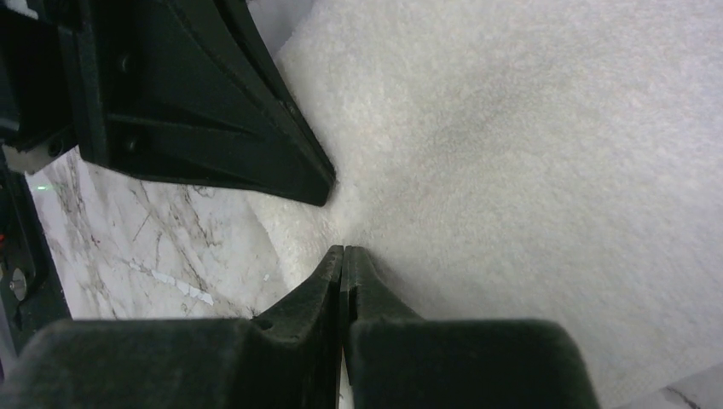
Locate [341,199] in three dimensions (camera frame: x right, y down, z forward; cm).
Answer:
(-0.9, -0.3, 14.9)

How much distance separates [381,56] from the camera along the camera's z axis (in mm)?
129

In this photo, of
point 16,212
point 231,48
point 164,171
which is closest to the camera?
point 231,48

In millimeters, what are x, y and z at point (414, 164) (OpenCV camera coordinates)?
(18, -15, 129)

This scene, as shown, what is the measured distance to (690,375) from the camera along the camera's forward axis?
0.10 m

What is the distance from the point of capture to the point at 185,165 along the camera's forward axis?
0.14 m

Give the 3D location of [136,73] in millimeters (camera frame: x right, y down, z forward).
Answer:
(-73, -43, 117)

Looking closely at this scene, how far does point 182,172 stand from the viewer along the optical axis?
0.449 feet

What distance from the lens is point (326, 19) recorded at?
137 mm

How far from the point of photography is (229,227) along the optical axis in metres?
0.20

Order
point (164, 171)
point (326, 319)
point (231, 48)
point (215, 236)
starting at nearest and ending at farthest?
point (326, 319), point (231, 48), point (164, 171), point (215, 236)

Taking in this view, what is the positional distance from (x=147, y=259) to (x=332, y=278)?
19.3 cm

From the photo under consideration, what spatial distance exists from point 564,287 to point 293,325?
3.14 inches

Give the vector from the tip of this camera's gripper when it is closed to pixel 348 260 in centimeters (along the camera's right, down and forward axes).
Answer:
(0.1, -0.1, -2.5)

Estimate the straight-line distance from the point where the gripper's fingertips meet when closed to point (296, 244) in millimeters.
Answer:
27

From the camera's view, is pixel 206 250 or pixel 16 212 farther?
pixel 16 212

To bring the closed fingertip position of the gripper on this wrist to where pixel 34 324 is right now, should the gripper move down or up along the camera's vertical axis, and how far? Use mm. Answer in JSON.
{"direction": "down", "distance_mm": 90}

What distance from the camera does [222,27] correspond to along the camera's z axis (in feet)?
0.37

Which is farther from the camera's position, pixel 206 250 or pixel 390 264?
pixel 206 250

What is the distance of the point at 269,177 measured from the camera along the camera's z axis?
143 mm

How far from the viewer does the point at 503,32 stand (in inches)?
4.26

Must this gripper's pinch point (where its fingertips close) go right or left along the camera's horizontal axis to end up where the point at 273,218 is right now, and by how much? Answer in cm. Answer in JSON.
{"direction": "left", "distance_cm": 3.5}

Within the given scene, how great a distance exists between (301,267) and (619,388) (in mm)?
119

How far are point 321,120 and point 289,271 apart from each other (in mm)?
69

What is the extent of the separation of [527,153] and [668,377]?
0.232 feet

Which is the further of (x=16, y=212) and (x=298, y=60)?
(x=16, y=212)

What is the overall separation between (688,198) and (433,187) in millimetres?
68
